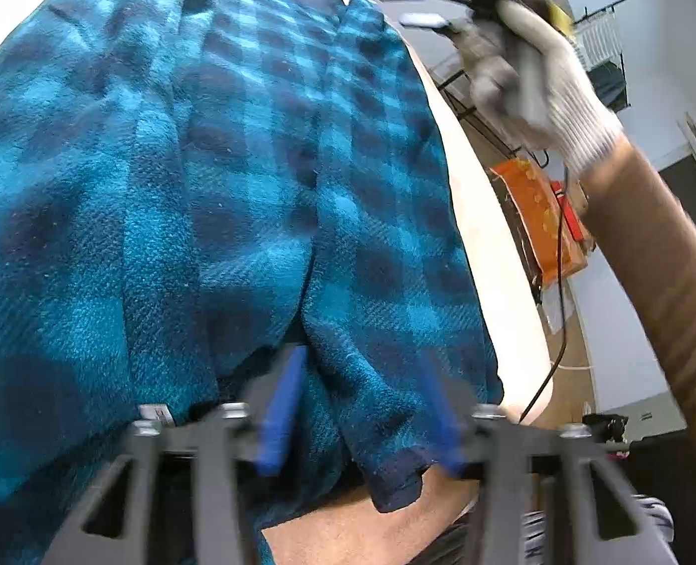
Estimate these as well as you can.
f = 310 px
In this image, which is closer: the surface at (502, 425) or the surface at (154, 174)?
surface at (502, 425)

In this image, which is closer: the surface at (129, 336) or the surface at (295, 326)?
surface at (129, 336)

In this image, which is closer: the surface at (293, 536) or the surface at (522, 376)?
surface at (293, 536)

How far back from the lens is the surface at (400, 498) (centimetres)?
10.8

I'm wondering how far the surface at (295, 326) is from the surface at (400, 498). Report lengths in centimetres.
9.0

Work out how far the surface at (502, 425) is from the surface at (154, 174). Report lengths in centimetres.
14.4

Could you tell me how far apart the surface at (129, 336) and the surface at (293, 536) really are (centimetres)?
10.9

